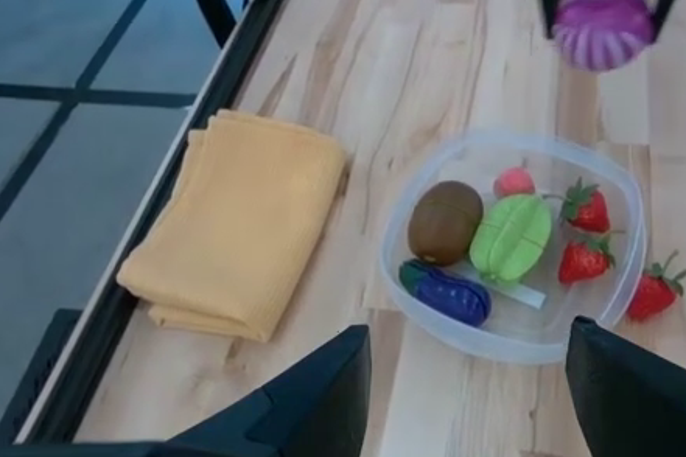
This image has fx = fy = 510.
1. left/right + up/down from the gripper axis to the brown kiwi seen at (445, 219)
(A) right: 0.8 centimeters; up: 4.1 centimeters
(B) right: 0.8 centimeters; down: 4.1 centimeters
(B)
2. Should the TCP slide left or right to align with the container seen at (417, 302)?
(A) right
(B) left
(B)
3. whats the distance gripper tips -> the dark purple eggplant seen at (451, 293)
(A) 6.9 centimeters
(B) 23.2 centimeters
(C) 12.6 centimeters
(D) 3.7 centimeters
(B)
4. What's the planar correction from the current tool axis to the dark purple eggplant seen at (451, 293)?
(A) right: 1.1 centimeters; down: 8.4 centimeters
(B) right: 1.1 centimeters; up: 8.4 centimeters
(A)
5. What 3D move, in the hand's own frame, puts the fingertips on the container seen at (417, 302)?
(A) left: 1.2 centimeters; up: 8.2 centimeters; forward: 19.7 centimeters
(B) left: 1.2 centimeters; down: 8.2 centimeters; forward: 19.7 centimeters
(B)
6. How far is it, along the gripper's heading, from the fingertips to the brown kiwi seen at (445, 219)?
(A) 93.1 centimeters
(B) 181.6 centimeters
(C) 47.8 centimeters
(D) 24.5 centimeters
(D)
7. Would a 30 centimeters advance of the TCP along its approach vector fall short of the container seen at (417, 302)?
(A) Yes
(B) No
(B)
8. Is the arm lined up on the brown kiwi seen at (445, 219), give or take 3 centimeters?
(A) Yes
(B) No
(B)
